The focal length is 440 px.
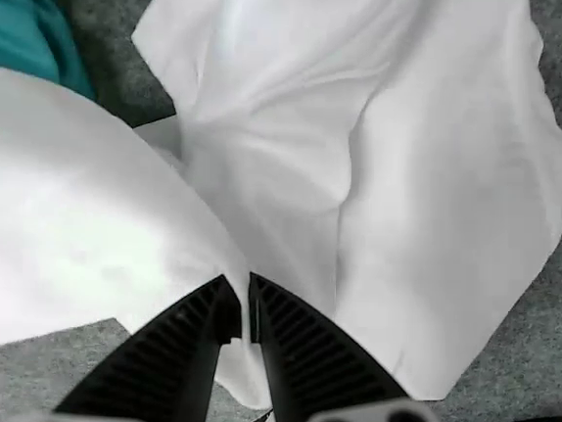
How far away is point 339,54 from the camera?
169 mm

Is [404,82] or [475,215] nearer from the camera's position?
[404,82]

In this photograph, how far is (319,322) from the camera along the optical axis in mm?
109

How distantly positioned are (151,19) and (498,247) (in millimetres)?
178

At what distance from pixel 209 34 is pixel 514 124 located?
125 mm

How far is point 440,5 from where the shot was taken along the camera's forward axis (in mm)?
163

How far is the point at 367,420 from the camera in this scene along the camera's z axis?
0.076 m

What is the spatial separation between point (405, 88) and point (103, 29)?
11.9 centimetres

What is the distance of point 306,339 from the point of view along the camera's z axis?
103mm

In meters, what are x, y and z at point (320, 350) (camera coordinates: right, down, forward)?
(0.009, 0.031, 0.099)

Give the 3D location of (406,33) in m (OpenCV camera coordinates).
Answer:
(0.046, -0.066, 0.168)

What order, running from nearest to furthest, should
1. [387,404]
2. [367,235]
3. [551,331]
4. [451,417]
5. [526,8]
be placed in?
1. [387,404]
2. [526,8]
3. [367,235]
4. [551,331]
5. [451,417]

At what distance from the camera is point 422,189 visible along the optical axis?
0.192 metres

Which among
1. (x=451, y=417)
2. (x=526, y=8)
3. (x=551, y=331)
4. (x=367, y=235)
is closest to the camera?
(x=526, y=8)

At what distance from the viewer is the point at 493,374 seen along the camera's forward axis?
0.273 meters

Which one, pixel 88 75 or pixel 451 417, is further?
pixel 451 417

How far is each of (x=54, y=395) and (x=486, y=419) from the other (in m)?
0.270

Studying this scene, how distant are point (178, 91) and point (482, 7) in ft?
0.381

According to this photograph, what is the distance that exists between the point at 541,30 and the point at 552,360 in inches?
7.57

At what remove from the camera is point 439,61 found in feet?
0.563

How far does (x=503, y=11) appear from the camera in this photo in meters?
0.165

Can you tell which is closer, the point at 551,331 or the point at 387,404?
the point at 387,404

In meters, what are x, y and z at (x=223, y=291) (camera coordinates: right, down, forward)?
(-0.016, 0.022, 0.123)
